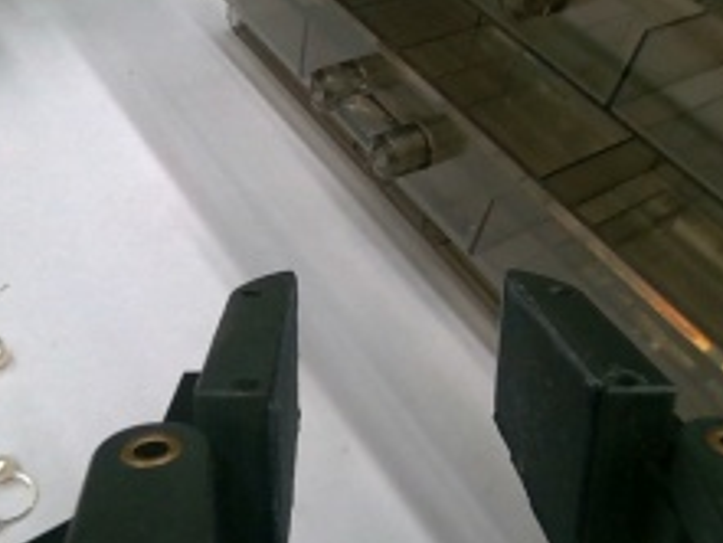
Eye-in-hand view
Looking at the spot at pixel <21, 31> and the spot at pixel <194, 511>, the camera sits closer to the spot at pixel <194, 511>.
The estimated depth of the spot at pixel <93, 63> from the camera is 24 cm.
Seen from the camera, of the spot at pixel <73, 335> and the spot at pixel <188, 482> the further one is the spot at pixel <73, 335>.
